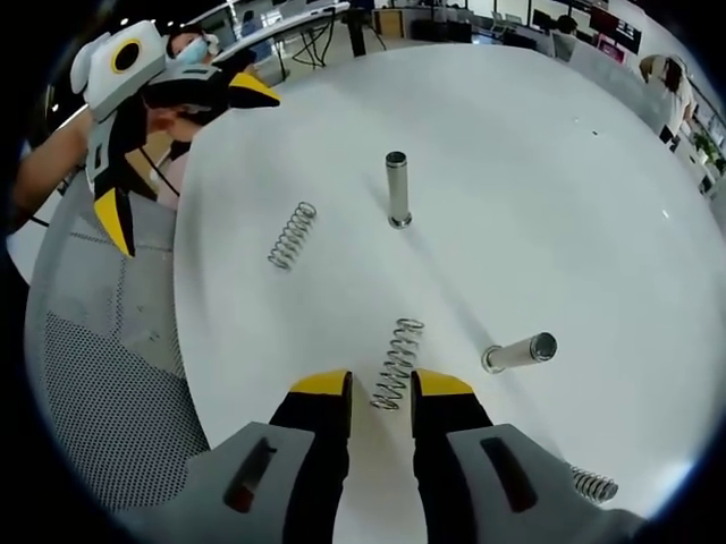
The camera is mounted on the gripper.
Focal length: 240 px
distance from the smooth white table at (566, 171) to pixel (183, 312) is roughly 389mm
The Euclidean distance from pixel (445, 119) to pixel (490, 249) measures 172mm.
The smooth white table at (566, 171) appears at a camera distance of 174mm.
